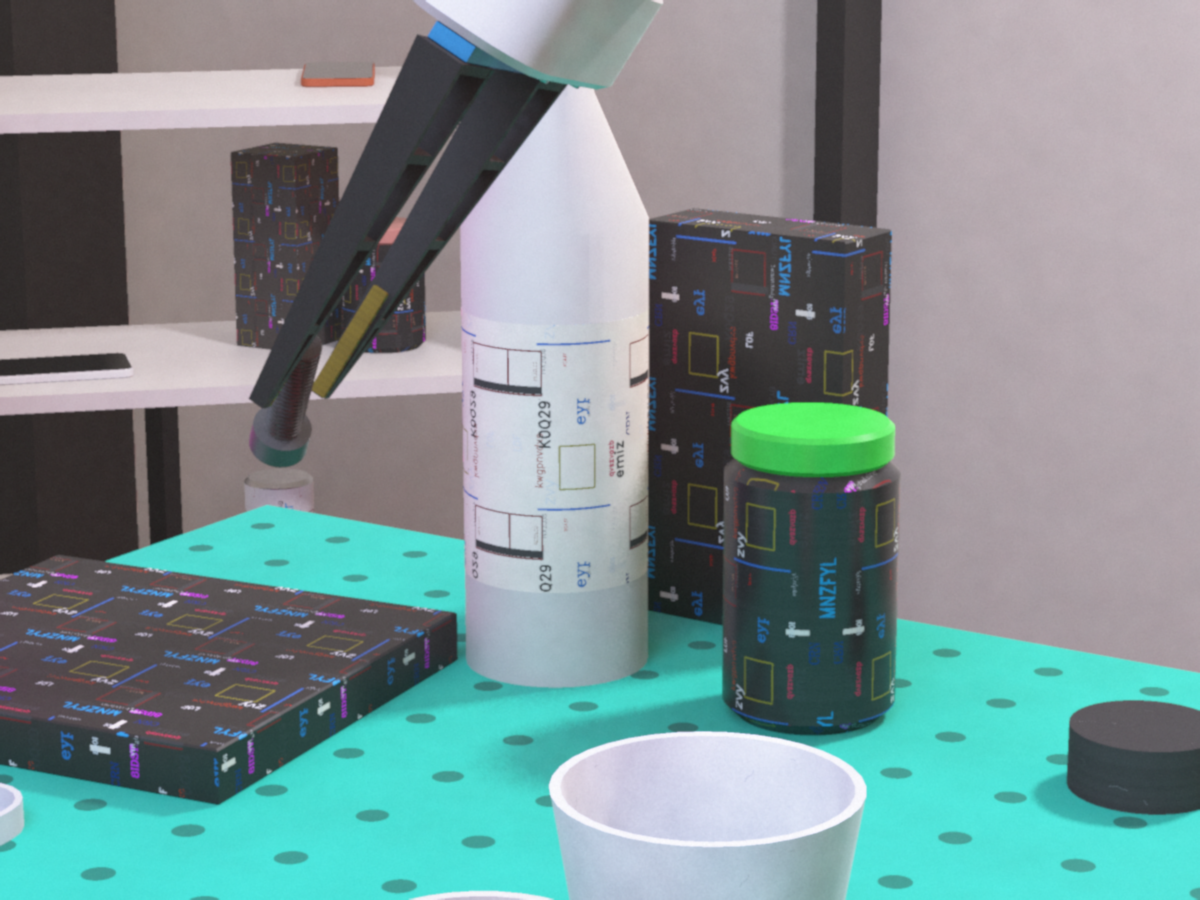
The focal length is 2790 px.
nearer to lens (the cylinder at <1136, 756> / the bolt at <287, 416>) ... The bolt.
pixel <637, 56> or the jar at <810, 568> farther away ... Pixel <637, 56>.
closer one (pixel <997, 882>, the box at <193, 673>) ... Pixel <997, 882>.
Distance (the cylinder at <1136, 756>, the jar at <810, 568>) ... 143 mm.
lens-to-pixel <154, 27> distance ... 4364 mm.
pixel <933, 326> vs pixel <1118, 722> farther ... Pixel <933, 326>.
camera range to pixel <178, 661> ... 1099 mm.
